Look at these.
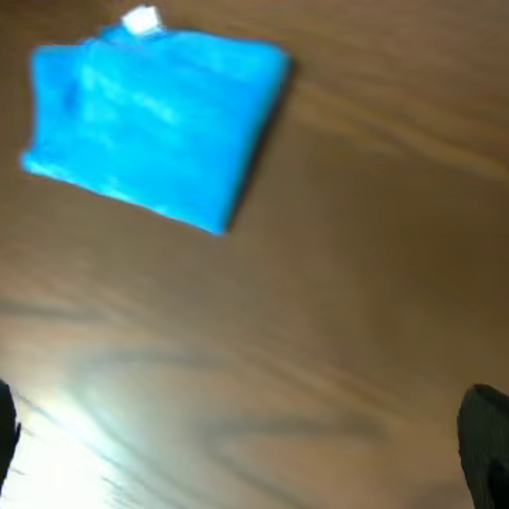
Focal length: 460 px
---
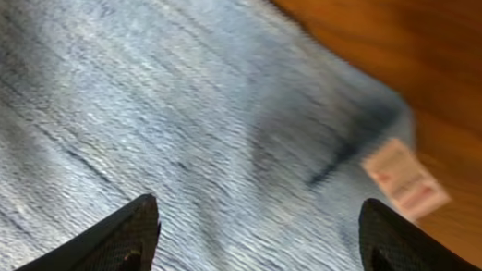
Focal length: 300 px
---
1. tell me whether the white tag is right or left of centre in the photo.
Right.
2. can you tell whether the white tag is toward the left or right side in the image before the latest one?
Left.
